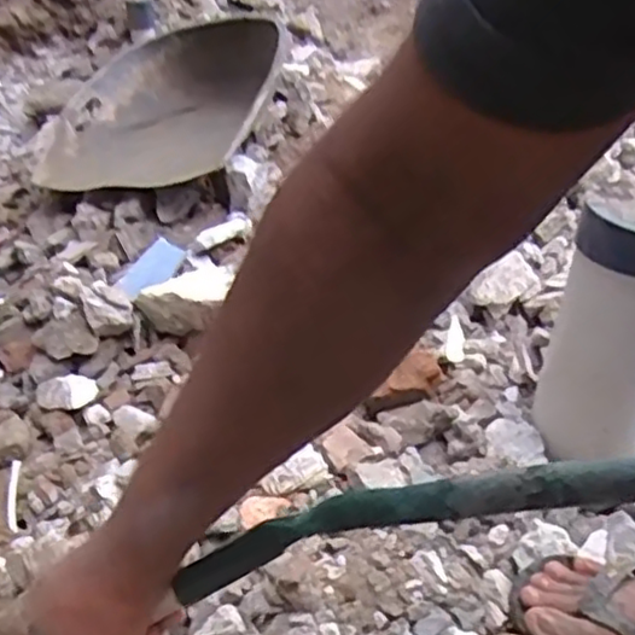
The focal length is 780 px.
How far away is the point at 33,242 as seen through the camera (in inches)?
47.75

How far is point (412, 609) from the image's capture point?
0.701 m

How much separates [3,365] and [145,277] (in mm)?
242

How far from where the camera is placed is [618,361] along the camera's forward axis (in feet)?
2.533

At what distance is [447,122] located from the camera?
0.286 meters

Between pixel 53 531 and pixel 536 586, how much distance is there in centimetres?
49.8

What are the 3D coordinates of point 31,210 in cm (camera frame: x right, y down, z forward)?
(-48.8, -18.3, 127.7)

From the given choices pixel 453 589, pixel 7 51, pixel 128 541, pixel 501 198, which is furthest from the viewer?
pixel 7 51

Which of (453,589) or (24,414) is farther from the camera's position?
(24,414)

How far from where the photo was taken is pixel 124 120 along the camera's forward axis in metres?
1.380

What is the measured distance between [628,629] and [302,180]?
1.774 feet

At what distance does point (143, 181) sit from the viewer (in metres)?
1.174

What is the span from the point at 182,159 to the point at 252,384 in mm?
938

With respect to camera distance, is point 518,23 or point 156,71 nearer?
point 518,23

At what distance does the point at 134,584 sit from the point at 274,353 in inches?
5.99

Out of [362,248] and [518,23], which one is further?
[362,248]

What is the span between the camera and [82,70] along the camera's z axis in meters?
1.639

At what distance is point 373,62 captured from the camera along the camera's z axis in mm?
1714

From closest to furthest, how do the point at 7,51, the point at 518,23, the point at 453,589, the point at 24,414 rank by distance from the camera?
the point at 518,23
the point at 453,589
the point at 24,414
the point at 7,51

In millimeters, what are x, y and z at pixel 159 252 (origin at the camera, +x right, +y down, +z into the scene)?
(-213, -88, 1028)

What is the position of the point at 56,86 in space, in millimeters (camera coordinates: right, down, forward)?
(-540, -479, 1545)

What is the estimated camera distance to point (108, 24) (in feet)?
5.486

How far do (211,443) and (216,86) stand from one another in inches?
45.22
